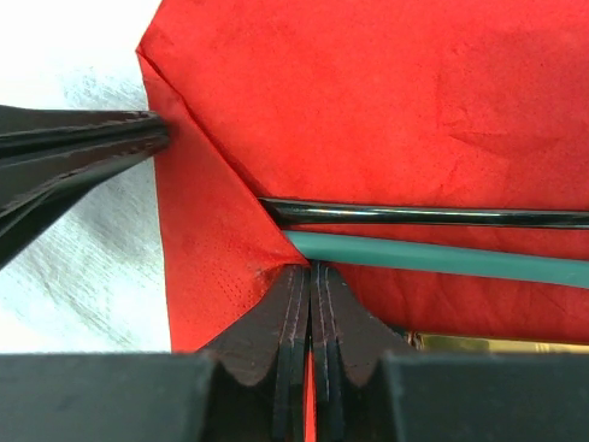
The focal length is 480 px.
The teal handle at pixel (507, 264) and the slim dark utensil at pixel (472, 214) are 1.6 centimetres apart.
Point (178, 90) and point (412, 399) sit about 13.8 centimetres from each other.
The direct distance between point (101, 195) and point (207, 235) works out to 5.2 centimetres.
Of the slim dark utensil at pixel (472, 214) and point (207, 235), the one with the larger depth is point (207, 235).
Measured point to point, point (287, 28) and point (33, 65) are 10.5 centimetres apart.
